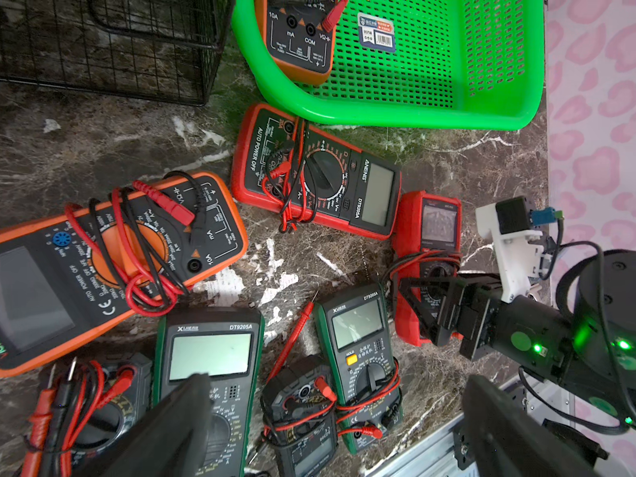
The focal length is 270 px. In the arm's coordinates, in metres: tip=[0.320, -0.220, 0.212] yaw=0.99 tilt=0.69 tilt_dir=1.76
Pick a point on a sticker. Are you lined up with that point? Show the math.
Sticker: pixel (375, 28)
Spot straight below the gripper: (234, 291)
Offset right in the image ≈ 0.160 m
Offset up in the image ≈ 0.285 m
Image right, in the arm's axes = (cos(yaw), sin(yaw)) = (cos(0.99), sin(0.99)) = (0.549, 0.836)
Image up, in the arm's axes = (-sin(yaw), cos(yaw)) = (-0.836, 0.549)
Move = offset right × image right + offset up × image up = 0.160 × (0.549, 0.836) + 0.285 × (-0.836, 0.549) = (-0.150, 0.290) m
Goal = tip + move = (0.320, -0.220) + (-0.150, 0.290) = (0.170, 0.070) m
Distance to move = √((-0.150)² + 0.290²) = 0.326 m
Lined up (within 0.02 m)? 0.326 ≥ 0.02, so no
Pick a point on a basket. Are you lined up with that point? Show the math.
Basket: pixel (460, 76)
Spot straight below the gripper: (234, 291)
Offset right in the image ≈ 0.311 m
Offset up in the image ≈ 0.269 m
Image right, in the arm's axes = (cos(yaw), sin(yaw)) = (cos(0.99), sin(0.99)) = (0.549, 0.836)
Image up, in the arm's axes = (-sin(yaw), cos(yaw)) = (-0.836, 0.549)
Move = offset right × image right + offset up × image up = 0.311 × (0.549, 0.836) + 0.269 × (-0.836, 0.549) = (-0.054, 0.408) m
Goal = tip + move = (0.320, -0.220) + (-0.054, 0.408) = (0.266, 0.188) m
Distance to move = √((-0.054)² + 0.408²) = 0.412 m
Lined up (within 0.02 m)? 0.412 ≥ 0.02, so no
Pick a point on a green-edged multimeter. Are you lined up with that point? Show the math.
Green-edged multimeter: pixel (351, 317)
Spot straight below the gripper: (234, 291)
Offset right in the image ≈ 0.118 m
Offset up in the image ≈ -0.035 m
Image right, in the arm's axes = (cos(yaw), sin(yaw)) = (cos(0.99), sin(0.99)) = (0.549, 0.836)
Image up, in the arm's axes = (-sin(yaw), cos(yaw)) = (-0.836, 0.549)
Move = offset right × image right + offset up × image up = 0.118 × (0.549, 0.836) + (-0.035) × (-0.836, 0.549) = (0.094, 0.079) m
Goal = tip + move = (0.320, -0.220) + (0.094, 0.079) = (0.414, -0.141) m
Distance to move = √(0.094² + 0.079²) = 0.123 m
Lined up (within 0.02 m)? 0.123 ≥ 0.02, so no
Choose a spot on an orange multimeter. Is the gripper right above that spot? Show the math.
Orange multimeter: pixel (44, 295)
Spot straight below the gripper: (234, 291)
Offset right in the image ≈ -0.122 m
Offset up in the image ≈ 0.016 m
Image right, in the arm's axes = (cos(yaw), sin(yaw)) = (cos(0.99), sin(0.99)) = (0.549, 0.836)
Image up, in the arm's axes = (-sin(yaw), cos(yaw)) = (-0.836, 0.549)
Move = offset right × image right + offset up × image up = -0.122 × (0.549, 0.836) + 0.016 × (-0.836, 0.549) = (-0.080, -0.093) m
Goal = tip + move = (0.320, -0.220) + (-0.080, -0.093) = (0.240, -0.313) m
Distance to move = √((-0.080)² + (-0.093)²) = 0.123 m
Lined up (within 0.02 m)? 0.123 ≥ 0.02, so no
